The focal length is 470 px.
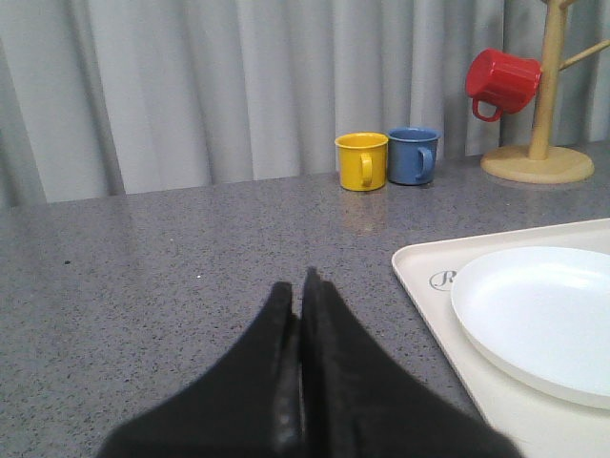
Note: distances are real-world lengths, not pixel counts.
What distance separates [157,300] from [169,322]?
0.142 feet

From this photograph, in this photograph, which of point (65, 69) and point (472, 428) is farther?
point (65, 69)

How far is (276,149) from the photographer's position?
0.741 metres

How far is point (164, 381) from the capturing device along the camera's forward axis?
1.140 feet

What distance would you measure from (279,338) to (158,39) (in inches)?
25.57

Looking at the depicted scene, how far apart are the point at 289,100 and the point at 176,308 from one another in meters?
0.392

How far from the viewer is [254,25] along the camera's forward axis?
2.181 feet

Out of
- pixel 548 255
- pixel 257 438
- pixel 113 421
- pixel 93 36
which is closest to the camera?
pixel 257 438

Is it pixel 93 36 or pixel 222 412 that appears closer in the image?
pixel 222 412

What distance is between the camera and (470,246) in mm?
491

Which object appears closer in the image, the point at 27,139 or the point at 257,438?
the point at 257,438

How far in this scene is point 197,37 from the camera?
2.214ft

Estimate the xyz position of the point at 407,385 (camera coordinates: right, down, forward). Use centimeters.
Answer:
(1.6, 2.7, 7.2)

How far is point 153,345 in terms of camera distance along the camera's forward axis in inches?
15.22

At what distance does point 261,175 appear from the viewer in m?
0.753

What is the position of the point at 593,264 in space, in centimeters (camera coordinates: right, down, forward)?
(25.7, 5.1, 42.1)

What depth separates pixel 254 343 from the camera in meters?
0.087

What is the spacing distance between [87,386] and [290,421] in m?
0.335

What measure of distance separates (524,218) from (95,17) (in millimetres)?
606

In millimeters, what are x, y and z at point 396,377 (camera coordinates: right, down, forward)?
(14, 27, 75)

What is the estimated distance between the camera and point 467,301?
399mm

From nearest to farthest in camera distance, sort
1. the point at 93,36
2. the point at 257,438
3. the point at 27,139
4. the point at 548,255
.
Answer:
the point at 257,438
the point at 548,255
the point at 93,36
the point at 27,139

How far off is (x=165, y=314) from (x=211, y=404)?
1.262 ft
